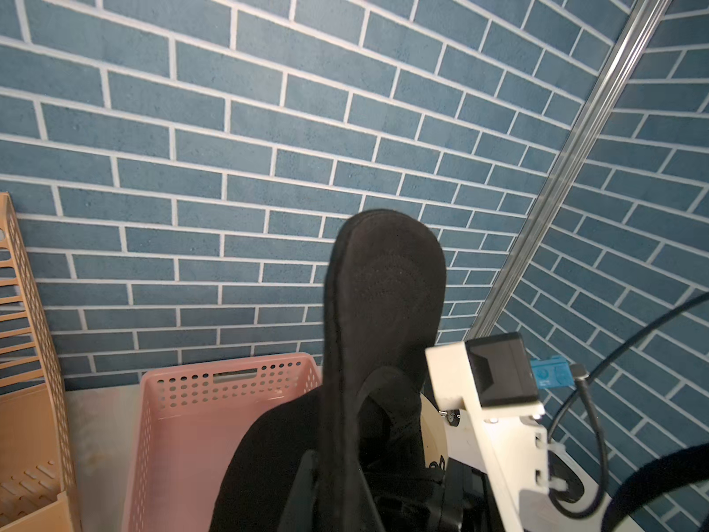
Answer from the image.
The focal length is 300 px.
Query: Tell me how far into the scene pixel (638, 144) sits, measured from the camera. In cm, please. Number only.
Result: 56
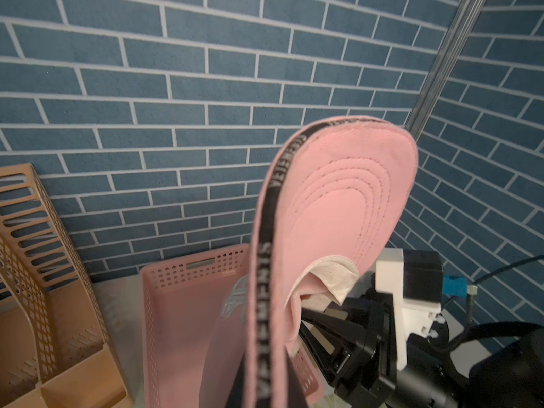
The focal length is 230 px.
Query: Tell me how far into the scene pixel (1, 392) sits, measured from the camera. In cm, please. Number only.
Result: 34
